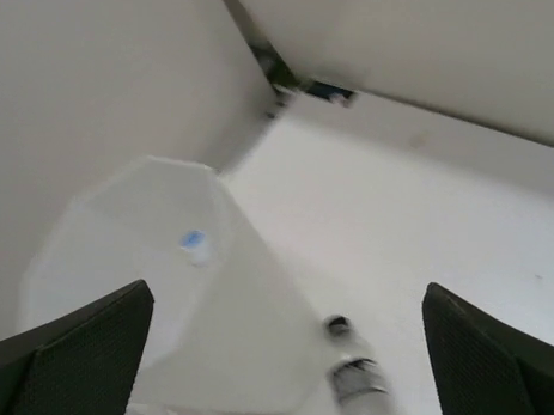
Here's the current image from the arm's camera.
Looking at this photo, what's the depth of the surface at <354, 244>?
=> Roughly 0.634 meters from the viewpoint.
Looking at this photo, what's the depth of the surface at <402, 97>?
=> Roughly 0.722 meters from the viewpoint.
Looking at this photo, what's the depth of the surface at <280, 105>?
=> Roughly 0.907 meters from the viewpoint.
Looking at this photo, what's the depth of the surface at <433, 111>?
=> Roughly 0.694 meters from the viewpoint.
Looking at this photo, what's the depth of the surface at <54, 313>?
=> Roughly 0.445 meters from the viewpoint.
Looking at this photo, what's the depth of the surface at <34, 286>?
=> Roughly 0.449 meters from the viewpoint.
